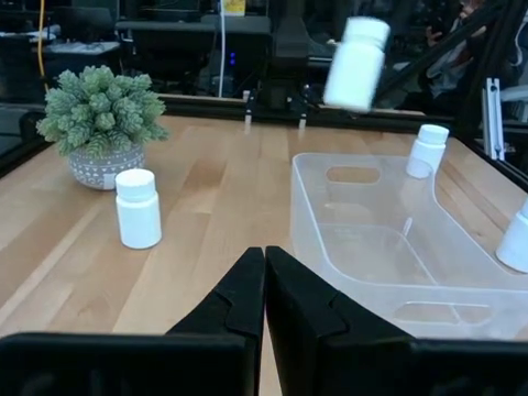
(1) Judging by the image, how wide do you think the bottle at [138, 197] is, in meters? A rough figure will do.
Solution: 0.04 m.
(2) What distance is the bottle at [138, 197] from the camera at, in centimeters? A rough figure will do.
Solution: 33 cm.
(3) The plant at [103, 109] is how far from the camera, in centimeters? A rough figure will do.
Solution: 40 cm.
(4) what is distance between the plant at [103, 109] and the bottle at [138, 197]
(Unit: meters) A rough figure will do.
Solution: 0.13 m.
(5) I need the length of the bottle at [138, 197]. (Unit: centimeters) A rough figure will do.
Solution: 8 cm.
